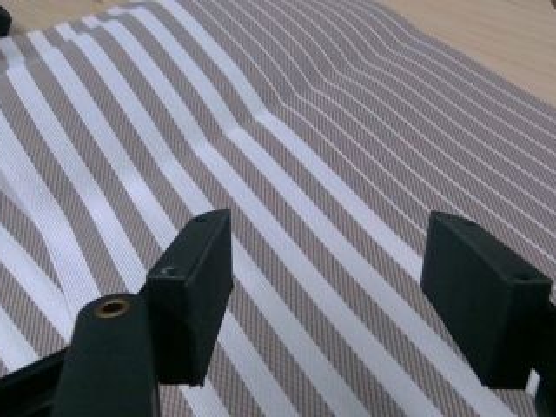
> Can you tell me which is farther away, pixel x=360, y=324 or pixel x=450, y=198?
pixel x=450, y=198
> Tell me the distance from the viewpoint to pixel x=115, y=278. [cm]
19.0 centimetres from the camera.
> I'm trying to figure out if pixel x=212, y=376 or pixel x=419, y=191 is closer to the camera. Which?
Should be pixel x=212, y=376.
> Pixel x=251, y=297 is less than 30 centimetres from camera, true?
yep
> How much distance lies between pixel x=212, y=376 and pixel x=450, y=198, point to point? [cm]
Somewhere around 15.2 centimetres.
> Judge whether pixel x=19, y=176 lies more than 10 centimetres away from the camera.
yep
